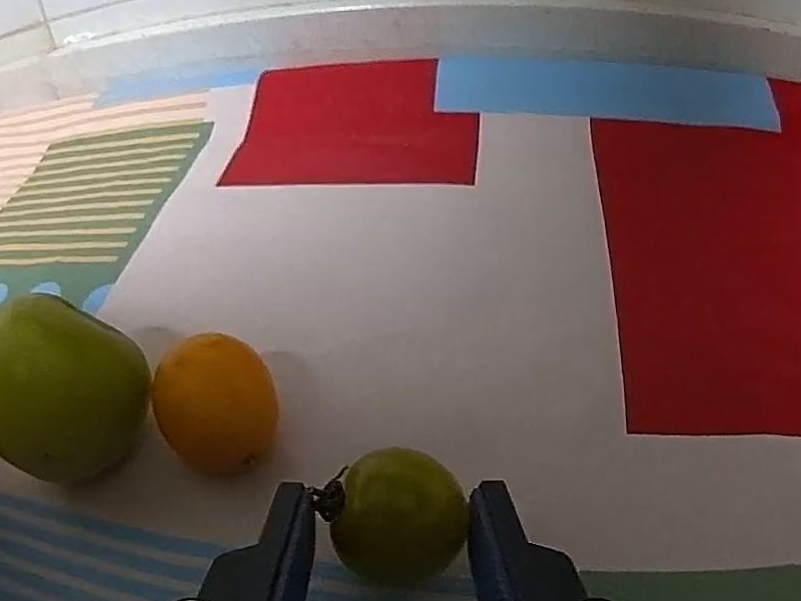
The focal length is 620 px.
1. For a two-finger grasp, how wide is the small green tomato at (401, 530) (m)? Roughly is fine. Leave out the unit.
0.03
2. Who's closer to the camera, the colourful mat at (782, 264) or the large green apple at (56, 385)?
large green apple
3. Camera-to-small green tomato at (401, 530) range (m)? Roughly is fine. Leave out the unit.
0.11
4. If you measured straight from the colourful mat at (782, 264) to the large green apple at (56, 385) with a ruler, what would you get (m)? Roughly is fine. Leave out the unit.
0.22
